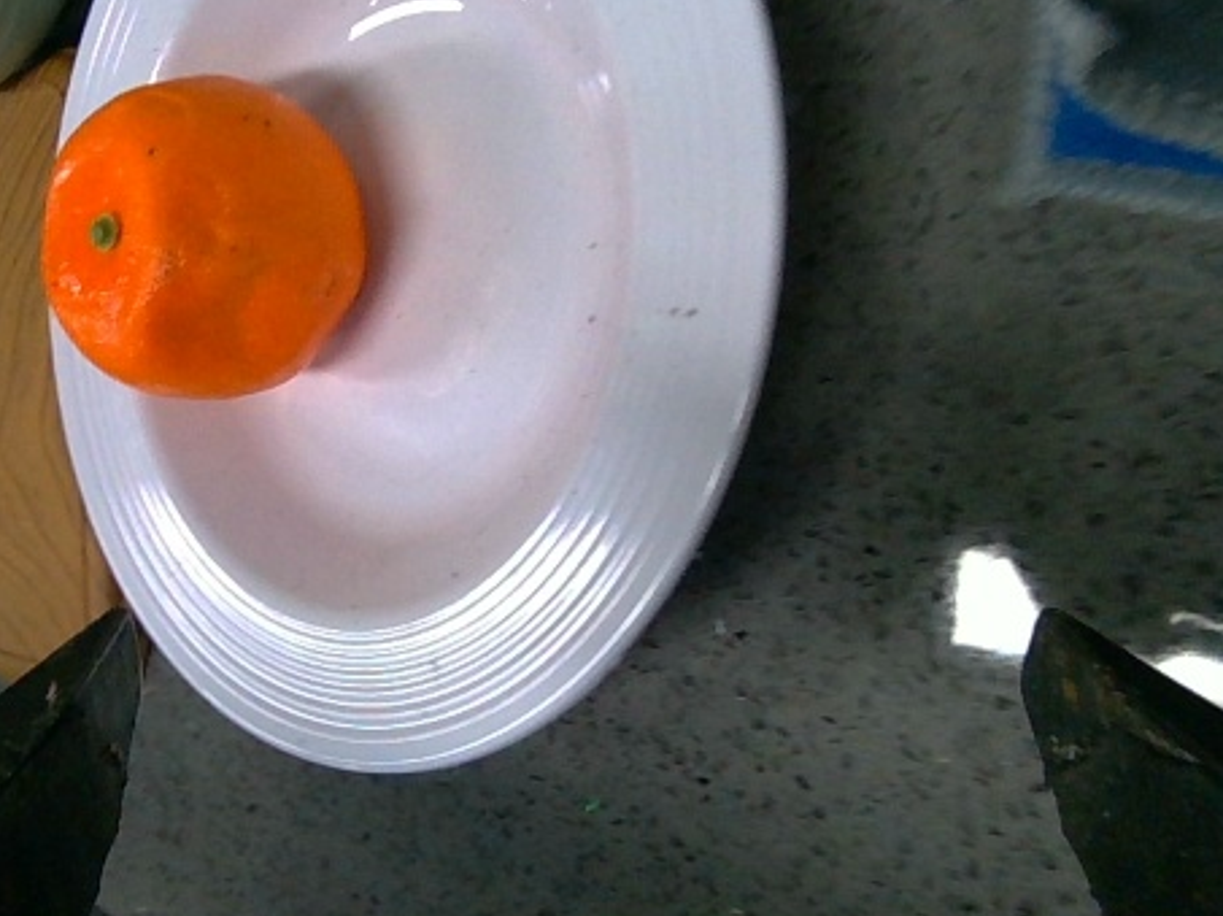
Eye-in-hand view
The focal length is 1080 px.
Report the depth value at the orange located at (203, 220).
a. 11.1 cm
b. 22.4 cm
b
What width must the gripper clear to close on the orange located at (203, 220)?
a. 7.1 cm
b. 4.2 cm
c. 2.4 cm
a
